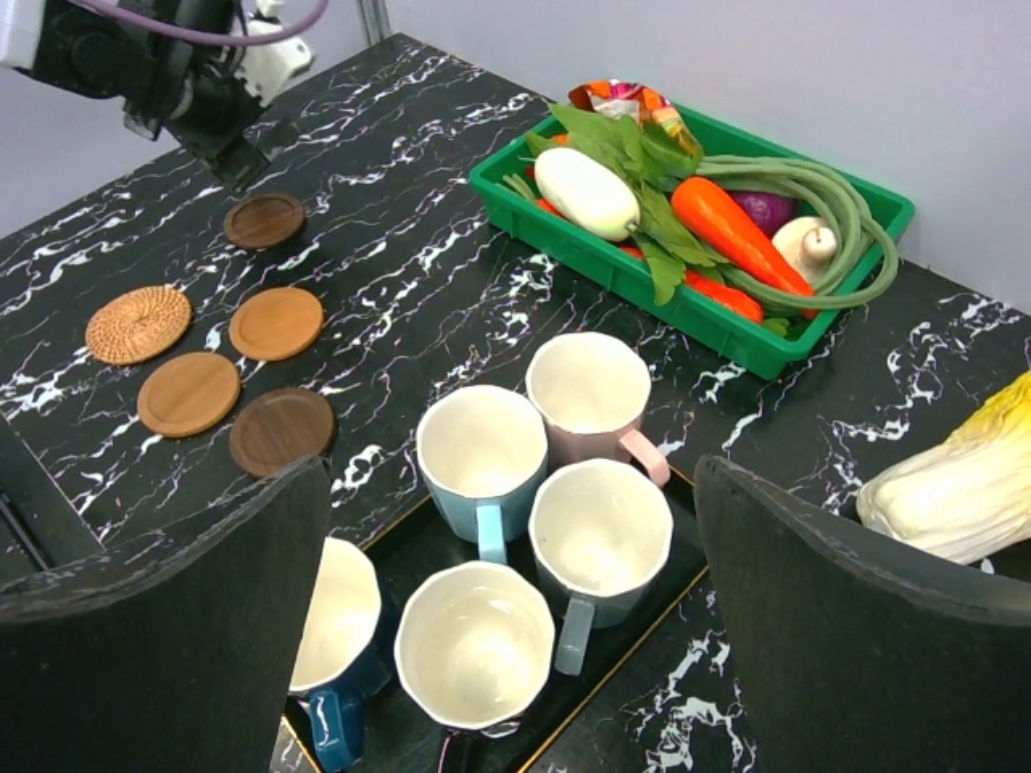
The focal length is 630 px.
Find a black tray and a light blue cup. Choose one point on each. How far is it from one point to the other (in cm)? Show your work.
Black tray: at (421, 546), depth ≈ 47.2 cm
Light blue cup: at (480, 438), depth ≈ 42.3 cm
Offset in the image plane ≈ 9.7 cm
Depth offset = 47.2 - 42.3 = 4.9 cm
Distance = sqrt(offset in the image plane^2 + depth offset^2) = sqrt(9.7^2 + 4.9^2) = 10.9 cm
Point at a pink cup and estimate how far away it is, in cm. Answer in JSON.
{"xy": [588, 382], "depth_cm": 44.4}
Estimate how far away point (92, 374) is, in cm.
58.7
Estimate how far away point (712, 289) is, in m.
0.552
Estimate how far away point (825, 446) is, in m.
0.518
